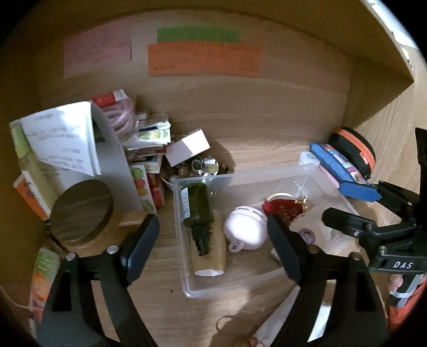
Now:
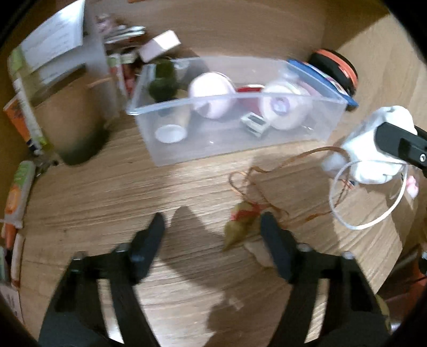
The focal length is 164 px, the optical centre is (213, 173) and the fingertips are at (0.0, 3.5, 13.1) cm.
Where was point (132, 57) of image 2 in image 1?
[158, 165]
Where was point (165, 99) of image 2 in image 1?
[202, 237]
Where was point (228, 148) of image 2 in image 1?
[261, 278]
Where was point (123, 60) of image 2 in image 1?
[149, 169]
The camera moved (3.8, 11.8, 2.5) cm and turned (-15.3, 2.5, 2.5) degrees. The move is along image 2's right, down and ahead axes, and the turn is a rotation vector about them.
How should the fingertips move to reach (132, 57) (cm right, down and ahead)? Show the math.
Same point in image 1: (158, 165)
Lens distortion: too large to triangulate
Estimated depth ≈ 18.8 cm
Right of the camera ≈ -12.9 cm
Down from the camera ≈ -18.4 cm
Offset = (right, down, depth) - fingertips = (-12.9, -18.4, 18.8) - (0.0, 3.5, 13.1) = (-12.9, -21.9, 5.7) cm
Would closing now pinch that exact spot? no
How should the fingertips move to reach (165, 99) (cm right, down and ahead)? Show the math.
Same point in image 1: (202, 237)
Lens distortion: too large to triangulate
Estimated depth ≈ 18.2 cm
Right of the camera ≈ -5.9 cm
Down from the camera ≈ -9.1 cm
Offset = (right, down, depth) - fingertips = (-5.9, -9.1, 18.2) - (0.0, 3.5, 13.1) = (-5.9, -12.6, 5.1) cm
Would closing now pinch that exact spot? no
